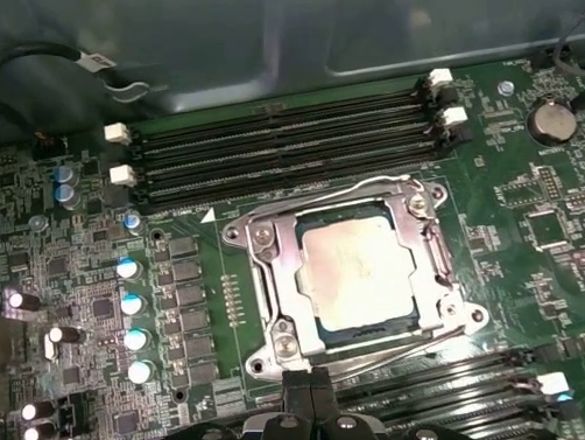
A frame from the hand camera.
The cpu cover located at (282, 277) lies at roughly 191 mm from the camera.
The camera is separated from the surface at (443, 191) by 212 mm.
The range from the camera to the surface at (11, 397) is 177 mm.
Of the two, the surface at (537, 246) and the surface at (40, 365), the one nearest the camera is the surface at (40, 365).
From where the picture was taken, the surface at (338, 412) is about 124 mm away.
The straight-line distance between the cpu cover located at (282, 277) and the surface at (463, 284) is 78 mm.
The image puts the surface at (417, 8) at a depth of 187 mm.
